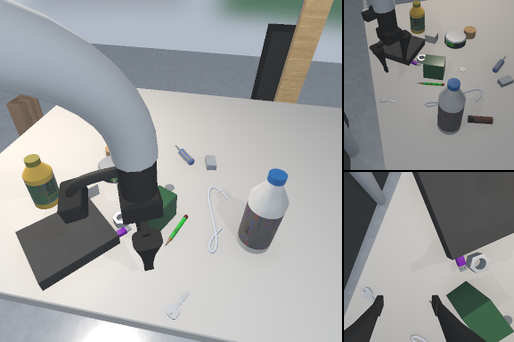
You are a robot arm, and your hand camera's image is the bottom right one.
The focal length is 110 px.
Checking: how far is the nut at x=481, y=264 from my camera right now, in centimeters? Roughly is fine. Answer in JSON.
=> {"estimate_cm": 23}
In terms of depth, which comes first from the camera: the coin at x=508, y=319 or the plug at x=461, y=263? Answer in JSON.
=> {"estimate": "plug"}
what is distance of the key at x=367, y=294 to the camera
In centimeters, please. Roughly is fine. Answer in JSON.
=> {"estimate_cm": 20}
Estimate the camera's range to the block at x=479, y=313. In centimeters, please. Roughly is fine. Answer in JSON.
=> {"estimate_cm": 18}
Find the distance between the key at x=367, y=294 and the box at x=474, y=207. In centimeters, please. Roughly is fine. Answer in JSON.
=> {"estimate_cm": 24}
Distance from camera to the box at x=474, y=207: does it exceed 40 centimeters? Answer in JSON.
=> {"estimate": false}
